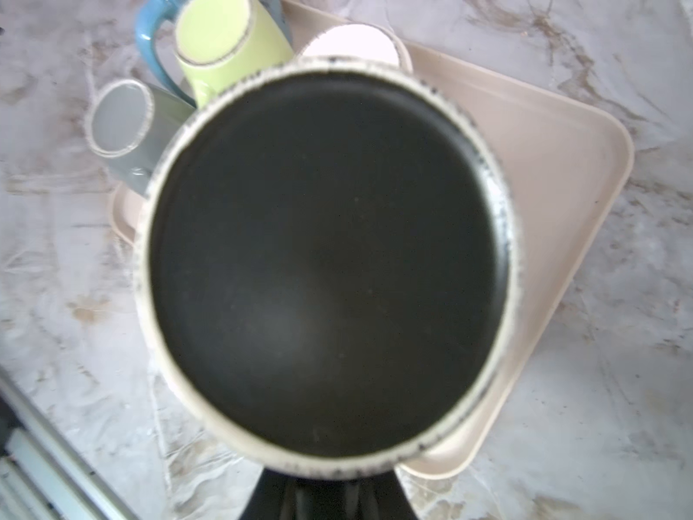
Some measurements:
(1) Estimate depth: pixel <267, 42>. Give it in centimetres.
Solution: 18.1 centimetres
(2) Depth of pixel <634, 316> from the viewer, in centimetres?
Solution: 20.5 centimetres
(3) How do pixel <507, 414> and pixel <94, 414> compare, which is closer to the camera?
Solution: pixel <507, 414>
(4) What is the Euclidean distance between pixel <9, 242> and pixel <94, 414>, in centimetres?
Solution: 22.9 centimetres
